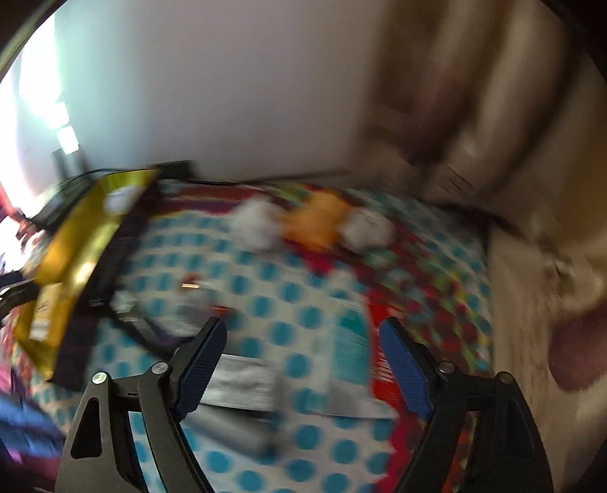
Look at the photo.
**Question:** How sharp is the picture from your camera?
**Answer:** Quite blurry and soft.

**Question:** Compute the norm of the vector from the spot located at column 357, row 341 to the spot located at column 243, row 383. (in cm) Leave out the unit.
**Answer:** 10.1

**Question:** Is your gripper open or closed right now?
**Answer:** It's open.

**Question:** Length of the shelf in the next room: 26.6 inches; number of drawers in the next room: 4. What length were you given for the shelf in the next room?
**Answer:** The shelf in the next room is listed as 26.6 inches long.

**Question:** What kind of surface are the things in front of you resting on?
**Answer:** They're on a patterned cloth with blue dots on a pale background and a colourful, reddish patterned area.

